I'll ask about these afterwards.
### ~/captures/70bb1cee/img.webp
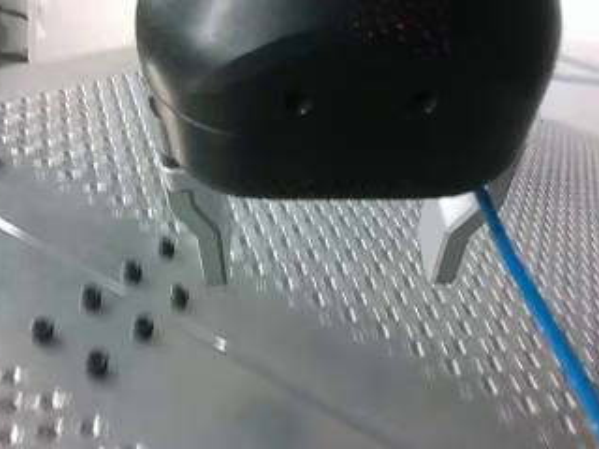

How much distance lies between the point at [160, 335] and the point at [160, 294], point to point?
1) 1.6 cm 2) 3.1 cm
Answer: 2
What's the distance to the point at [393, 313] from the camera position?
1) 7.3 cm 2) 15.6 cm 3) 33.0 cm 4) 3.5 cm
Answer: 3
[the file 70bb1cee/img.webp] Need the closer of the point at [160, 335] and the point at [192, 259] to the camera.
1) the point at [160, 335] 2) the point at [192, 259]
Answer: 1
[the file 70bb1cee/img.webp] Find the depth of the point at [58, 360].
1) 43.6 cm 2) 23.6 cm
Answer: 2
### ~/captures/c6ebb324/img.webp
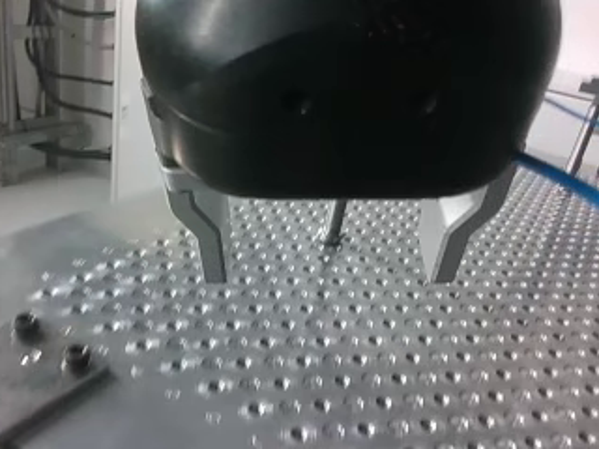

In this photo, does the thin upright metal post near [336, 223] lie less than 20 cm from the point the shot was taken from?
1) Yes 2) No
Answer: 2
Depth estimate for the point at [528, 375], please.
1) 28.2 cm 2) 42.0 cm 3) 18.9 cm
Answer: 1
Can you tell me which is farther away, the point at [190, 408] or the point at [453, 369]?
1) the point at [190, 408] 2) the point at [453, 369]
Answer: 2
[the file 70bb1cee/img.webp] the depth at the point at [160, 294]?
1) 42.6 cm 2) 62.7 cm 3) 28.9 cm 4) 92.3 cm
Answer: 3
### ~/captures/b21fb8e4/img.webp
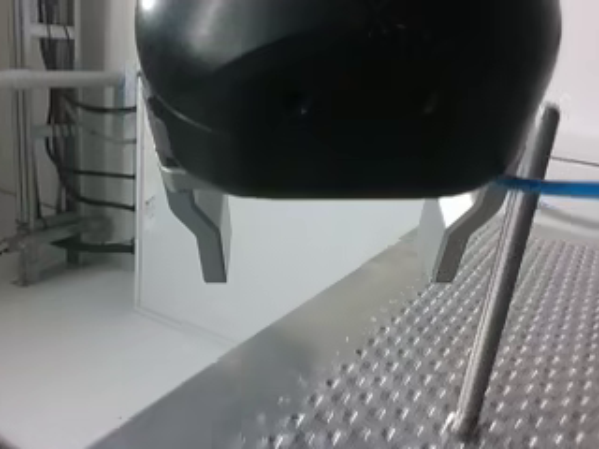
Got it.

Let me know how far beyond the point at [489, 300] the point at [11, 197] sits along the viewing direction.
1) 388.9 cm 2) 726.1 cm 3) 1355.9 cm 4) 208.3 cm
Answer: 4
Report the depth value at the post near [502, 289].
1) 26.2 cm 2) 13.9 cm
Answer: 1
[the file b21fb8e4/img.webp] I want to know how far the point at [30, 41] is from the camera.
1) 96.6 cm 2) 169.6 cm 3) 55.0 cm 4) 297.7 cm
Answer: 2
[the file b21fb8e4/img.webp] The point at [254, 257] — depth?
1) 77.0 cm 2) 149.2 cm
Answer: 2
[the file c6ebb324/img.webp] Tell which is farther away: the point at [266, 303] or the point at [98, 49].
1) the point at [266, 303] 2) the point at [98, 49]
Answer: 2
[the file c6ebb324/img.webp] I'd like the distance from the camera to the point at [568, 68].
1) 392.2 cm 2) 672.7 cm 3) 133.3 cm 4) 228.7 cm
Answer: 3
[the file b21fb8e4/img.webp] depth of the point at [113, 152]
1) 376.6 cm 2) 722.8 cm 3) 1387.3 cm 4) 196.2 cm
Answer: 4
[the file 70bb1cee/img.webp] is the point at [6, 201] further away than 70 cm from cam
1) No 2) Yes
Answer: 1
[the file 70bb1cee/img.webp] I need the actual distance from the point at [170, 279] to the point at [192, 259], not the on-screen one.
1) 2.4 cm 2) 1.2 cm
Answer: 1
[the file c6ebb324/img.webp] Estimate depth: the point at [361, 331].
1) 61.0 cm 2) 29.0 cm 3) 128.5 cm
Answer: 2
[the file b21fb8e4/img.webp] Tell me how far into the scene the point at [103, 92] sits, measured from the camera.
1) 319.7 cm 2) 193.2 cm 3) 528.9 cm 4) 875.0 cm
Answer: 2
